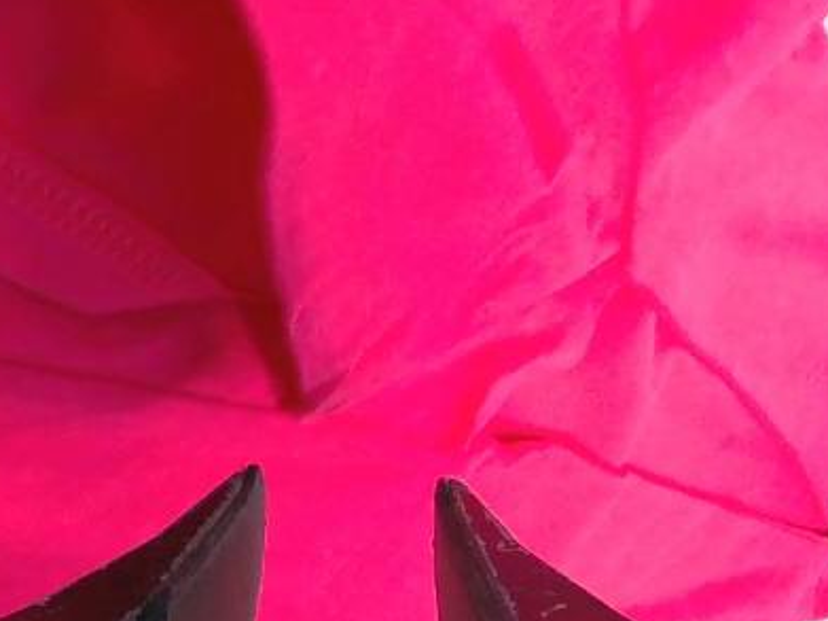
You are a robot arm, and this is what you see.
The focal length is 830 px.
**does the gripper need to shift right to line up with the red cloth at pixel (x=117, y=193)
Answer yes or no.**
No

**how far is the red cloth in front of gripper along the direction its pointing**
27 mm

